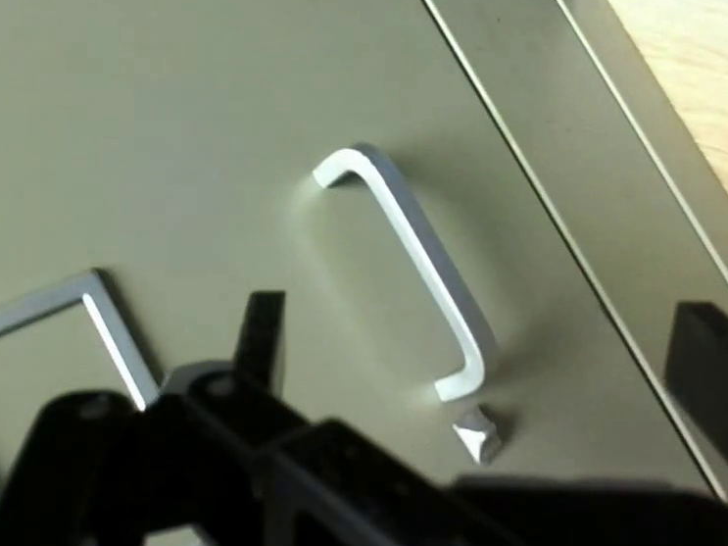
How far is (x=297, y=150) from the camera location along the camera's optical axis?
0.855ft

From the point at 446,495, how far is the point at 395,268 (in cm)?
18.1

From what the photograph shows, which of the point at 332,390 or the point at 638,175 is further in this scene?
the point at 638,175

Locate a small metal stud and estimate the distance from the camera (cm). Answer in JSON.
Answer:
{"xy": [477, 432], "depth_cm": 25.3}

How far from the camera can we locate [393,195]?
23.4cm

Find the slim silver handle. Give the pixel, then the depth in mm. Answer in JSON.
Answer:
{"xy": [425, 257], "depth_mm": 232}

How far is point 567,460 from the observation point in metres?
0.277

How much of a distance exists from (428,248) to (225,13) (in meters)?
0.120

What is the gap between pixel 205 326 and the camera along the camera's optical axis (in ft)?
0.732

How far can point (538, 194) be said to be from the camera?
1.040 ft

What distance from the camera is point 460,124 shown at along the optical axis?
305 mm

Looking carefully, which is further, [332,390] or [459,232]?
[459,232]

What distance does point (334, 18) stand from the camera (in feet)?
0.954

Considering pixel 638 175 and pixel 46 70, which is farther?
pixel 638 175

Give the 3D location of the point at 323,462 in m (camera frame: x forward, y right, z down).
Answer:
(0.091, -0.005, 0.024)

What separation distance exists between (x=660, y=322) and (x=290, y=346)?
17.9 centimetres

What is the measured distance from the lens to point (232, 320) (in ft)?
0.748

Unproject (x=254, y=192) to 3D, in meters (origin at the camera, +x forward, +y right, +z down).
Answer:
(0.246, -0.038, -0.028)

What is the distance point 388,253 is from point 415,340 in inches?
1.32
